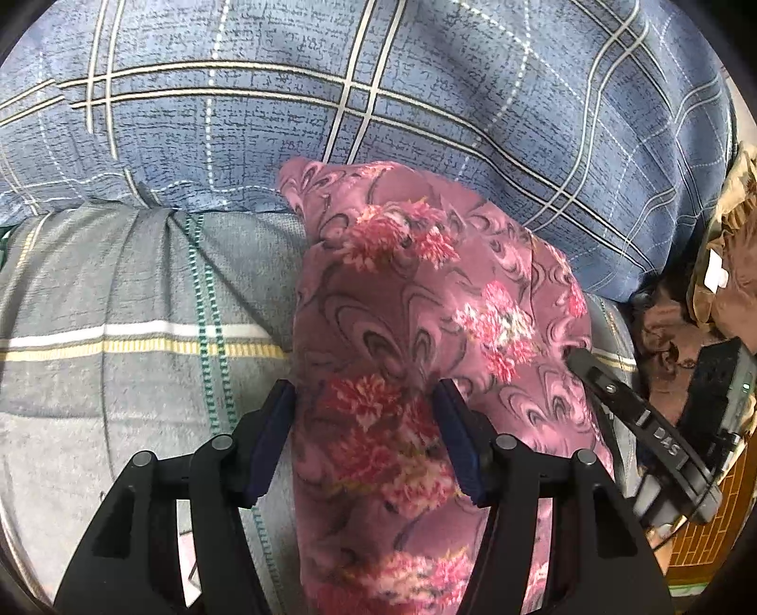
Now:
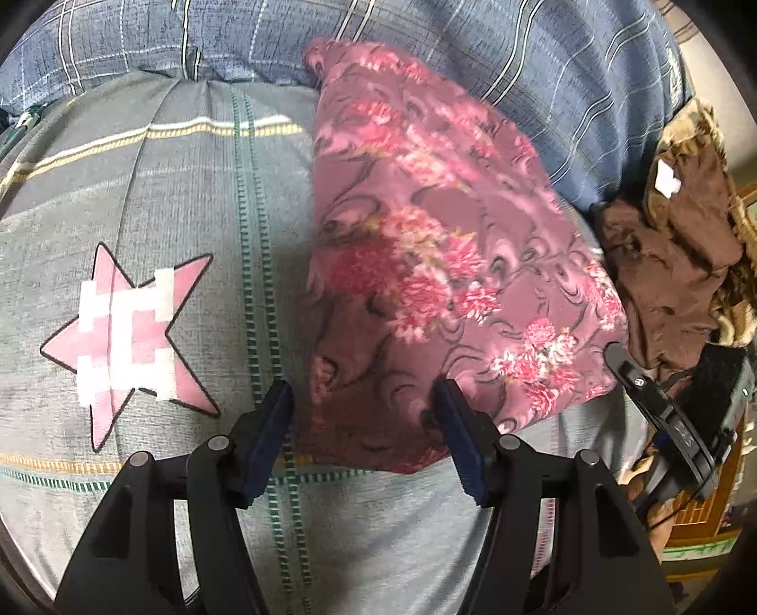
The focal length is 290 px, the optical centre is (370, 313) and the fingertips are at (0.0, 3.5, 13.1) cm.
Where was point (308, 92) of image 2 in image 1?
[295, 222]
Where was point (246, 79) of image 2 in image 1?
[218, 209]
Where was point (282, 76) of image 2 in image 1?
[262, 201]
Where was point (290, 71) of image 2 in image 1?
[271, 196]
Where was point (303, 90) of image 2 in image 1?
[290, 219]
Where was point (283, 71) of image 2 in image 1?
[262, 196]
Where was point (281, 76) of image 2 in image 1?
[262, 202]
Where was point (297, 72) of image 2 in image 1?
[279, 197]
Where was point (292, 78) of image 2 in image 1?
[276, 203]
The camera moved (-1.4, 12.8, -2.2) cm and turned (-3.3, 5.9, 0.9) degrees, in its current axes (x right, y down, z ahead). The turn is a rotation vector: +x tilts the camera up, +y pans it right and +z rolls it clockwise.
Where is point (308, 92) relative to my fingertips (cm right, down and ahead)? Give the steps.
Same point in image 1: (295, 222)
Lens distortion: too large to triangulate
Depth ≈ 19.8 cm
Right of the camera ≈ -5.5 cm
Down from the camera ≈ -19.7 cm
From the fingertips = (right, down, depth) - fingertips = (-5.5, -19.7, 19.8) - (0.0, 3.5, 13.1) = (-5.5, -23.2, 6.7) cm
Would closing now pinch that exact spot? no
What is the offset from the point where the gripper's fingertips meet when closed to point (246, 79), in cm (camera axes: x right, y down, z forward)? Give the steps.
Same point in image 1: (218, 209)
Lens distortion: too large to triangulate
Depth ≈ 17.6 cm
Right of the camera ≈ -10.9 cm
Down from the camera ≈ -20.7 cm
From the fingertips = (right, down, depth) - fingertips = (-10.9, -20.7, 17.6) - (0.0, 3.5, 13.1) = (-10.9, -24.2, 4.5) cm
Would closing now pinch that exact spot? no
